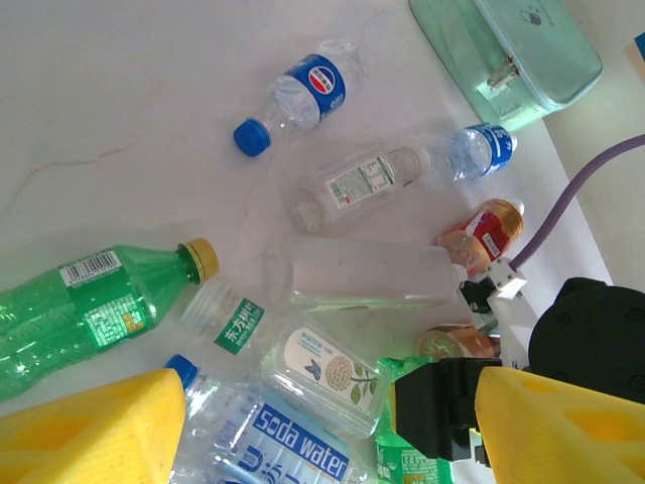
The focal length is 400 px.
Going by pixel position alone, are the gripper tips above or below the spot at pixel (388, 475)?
Above.
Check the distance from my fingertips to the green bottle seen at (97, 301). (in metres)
0.188 m.
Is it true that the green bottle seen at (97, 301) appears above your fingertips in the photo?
Yes.
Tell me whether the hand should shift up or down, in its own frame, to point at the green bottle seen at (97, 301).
Down.
